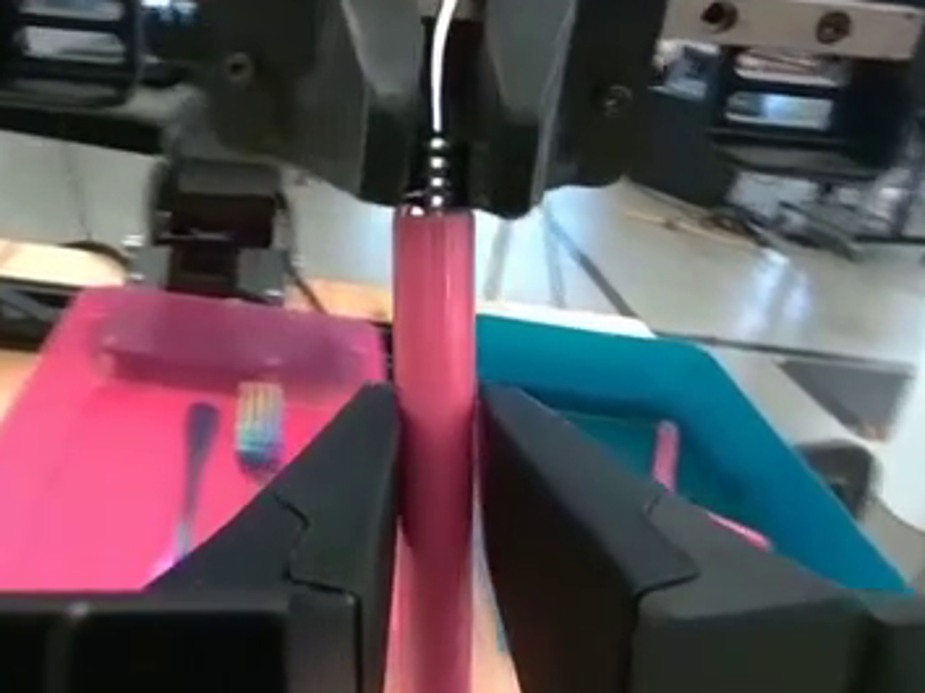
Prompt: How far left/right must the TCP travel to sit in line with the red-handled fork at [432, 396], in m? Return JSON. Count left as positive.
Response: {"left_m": 0.003}

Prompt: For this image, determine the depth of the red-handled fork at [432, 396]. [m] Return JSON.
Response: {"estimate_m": 0.098}

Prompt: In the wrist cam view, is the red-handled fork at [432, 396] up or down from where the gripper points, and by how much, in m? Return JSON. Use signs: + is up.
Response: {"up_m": 0.007}

